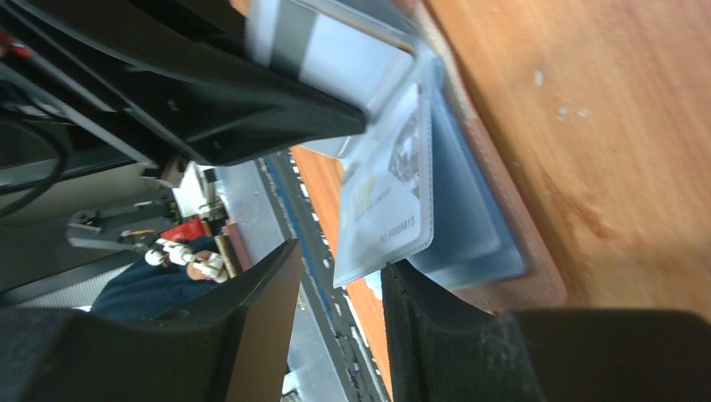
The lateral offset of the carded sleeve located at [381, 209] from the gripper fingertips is 16 mm to the right.
